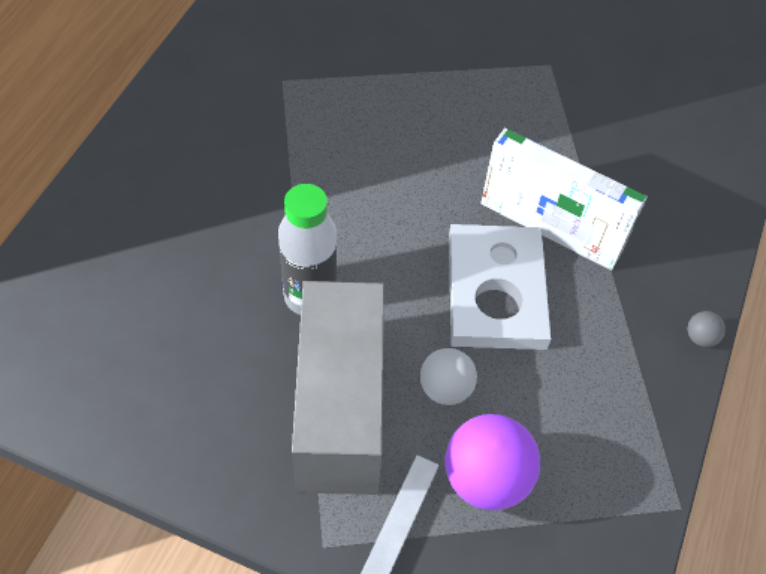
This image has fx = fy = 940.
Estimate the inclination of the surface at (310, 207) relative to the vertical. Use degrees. 89
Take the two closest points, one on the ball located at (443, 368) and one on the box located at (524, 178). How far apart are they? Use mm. 151
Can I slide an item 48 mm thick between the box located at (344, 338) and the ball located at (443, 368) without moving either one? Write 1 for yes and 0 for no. 0
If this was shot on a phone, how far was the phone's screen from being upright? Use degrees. 58
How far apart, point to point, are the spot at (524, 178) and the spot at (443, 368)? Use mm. 181
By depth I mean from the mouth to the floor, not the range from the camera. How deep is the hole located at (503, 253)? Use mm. 7
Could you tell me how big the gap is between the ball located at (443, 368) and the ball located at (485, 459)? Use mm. 24
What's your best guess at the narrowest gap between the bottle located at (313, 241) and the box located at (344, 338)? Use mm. 15
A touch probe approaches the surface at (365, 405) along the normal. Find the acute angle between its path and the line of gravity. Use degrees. 0
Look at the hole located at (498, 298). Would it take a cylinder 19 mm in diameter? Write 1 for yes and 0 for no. 1
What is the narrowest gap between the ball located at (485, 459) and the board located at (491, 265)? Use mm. 77
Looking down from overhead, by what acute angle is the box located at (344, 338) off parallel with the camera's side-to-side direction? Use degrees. 89
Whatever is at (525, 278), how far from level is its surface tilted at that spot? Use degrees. 0
